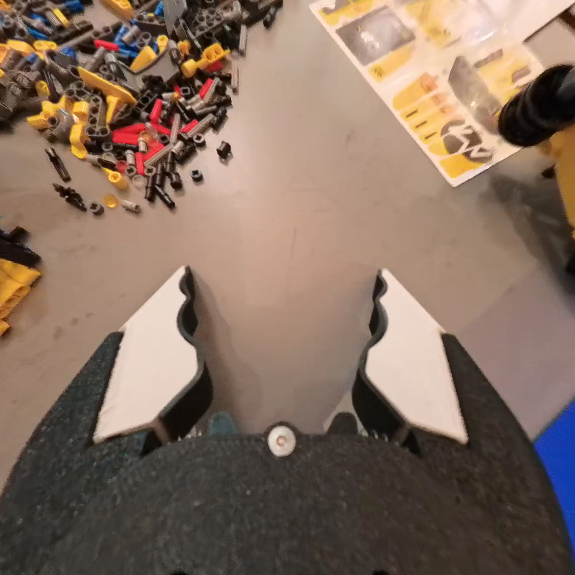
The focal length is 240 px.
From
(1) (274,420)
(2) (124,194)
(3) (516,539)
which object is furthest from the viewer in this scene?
(2) (124,194)

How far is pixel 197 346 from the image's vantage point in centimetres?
14.1

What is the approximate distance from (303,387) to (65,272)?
159 millimetres

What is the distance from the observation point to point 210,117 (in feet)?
0.550

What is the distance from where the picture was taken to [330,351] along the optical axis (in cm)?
14.3

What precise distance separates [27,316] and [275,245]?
15.1 centimetres

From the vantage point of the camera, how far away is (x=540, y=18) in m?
0.200

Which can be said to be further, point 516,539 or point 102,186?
point 102,186

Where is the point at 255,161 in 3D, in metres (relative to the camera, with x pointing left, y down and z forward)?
(0.022, -0.087, 0.168)

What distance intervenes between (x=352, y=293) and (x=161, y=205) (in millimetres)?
136

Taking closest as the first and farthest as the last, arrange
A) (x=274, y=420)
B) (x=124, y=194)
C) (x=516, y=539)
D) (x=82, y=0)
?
(x=516, y=539) → (x=274, y=420) → (x=124, y=194) → (x=82, y=0)

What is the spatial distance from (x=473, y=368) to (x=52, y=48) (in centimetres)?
31.6

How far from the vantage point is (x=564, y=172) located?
13.4 cm

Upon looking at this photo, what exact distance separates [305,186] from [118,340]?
0.458 ft

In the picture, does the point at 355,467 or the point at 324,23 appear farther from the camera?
the point at 324,23

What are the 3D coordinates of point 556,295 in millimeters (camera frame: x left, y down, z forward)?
(-172, 5, 155)

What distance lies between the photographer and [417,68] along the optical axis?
18.8 centimetres

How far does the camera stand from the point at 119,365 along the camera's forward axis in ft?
0.240

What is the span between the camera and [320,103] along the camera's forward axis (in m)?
0.180

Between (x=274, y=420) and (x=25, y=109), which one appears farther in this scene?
(x=25, y=109)

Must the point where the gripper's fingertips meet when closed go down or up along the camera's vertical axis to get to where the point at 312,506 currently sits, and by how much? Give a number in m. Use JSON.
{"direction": "down", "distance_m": 0.053}

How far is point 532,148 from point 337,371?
0.217 meters

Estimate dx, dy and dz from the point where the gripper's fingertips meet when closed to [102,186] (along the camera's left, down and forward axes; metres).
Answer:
(0.122, -0.052, 0.006)

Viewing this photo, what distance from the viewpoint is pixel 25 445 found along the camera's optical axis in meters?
0.124

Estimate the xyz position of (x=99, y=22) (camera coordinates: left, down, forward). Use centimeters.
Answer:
(14.5, -20.5, 18.6)

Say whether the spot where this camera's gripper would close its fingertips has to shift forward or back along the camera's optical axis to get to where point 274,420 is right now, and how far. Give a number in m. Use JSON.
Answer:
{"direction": "back", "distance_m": 0.018}

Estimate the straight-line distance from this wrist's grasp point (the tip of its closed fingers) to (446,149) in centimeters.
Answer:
14.5
